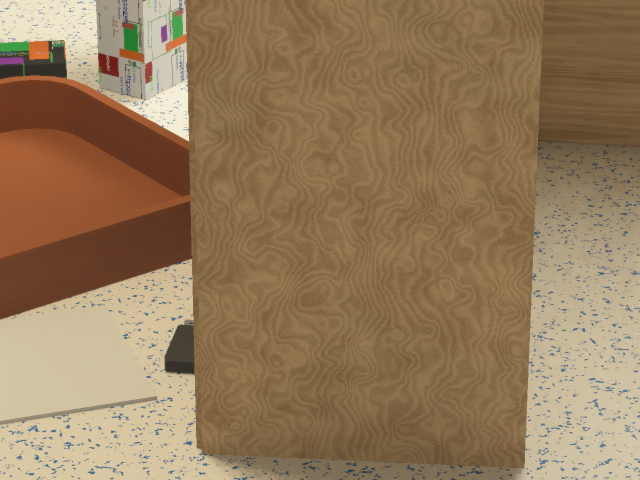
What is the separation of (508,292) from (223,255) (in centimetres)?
13.3

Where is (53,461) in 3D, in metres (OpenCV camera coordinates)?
(-0.128, 0.107, 1.184)

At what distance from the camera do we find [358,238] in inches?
44.64

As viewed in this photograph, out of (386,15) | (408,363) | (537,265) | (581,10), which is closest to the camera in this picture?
(386,15)

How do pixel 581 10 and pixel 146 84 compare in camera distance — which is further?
pixel 146 84

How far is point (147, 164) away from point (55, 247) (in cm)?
16.7

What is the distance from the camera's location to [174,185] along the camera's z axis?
146.1 centimetres

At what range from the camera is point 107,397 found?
4.057ft

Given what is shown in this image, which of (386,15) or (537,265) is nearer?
(386,15)

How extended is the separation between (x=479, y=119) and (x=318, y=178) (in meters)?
0.08

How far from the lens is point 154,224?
53.63 inches

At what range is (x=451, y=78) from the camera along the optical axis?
109.6cm

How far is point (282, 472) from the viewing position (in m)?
1.17

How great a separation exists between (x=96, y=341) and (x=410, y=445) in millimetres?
202

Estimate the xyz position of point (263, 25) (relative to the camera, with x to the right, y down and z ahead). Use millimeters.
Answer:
(-25, -95, 1093)

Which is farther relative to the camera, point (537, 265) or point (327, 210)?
point (537, 265)

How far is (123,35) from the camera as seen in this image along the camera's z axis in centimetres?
159.3

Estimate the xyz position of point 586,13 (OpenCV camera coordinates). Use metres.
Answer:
(0.162, -0.138, 1.496)

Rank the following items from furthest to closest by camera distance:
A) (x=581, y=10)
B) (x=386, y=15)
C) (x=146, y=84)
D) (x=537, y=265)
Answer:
(x=146, y=84) → (x=581, y=10) → (x=537, y=265) → (x=386, y=15)

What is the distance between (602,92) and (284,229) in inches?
17.09

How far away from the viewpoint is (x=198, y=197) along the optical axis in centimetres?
113.2

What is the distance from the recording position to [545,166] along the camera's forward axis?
1506 millimetres

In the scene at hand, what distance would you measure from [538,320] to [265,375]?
0.683ft
